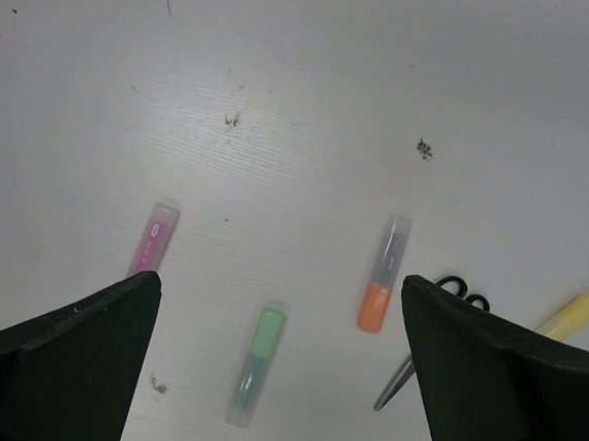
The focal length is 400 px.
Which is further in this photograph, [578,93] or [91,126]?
[578,93]

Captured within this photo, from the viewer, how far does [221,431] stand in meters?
0.38

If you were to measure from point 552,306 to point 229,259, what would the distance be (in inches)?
13.25

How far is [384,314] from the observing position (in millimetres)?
388

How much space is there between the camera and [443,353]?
10.7 centimetres

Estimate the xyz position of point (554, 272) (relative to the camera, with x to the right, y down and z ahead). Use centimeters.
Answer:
(27.1, 5.4, 41.3)

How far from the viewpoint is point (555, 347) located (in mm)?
81

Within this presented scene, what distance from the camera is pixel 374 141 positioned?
0.41m

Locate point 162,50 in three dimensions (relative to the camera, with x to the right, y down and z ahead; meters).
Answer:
(-0.132, -0.170, 0.405)

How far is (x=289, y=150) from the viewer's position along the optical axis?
1.332 feet

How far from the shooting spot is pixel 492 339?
0.08 meters

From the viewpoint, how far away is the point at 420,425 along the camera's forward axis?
395 mm

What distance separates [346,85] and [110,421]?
37.6 cm

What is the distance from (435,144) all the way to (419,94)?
0.176 ft

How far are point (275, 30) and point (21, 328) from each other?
393mm

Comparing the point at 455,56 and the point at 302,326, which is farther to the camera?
the point at 455,56

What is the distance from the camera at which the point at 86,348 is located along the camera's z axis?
9.7cm

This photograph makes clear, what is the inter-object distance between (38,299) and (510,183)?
48.9 centimetres

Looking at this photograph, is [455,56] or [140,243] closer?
[140,243]

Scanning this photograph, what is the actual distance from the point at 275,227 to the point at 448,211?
0.18 metres

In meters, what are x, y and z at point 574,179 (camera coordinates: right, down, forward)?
(0.295, -0.043, 0.421)
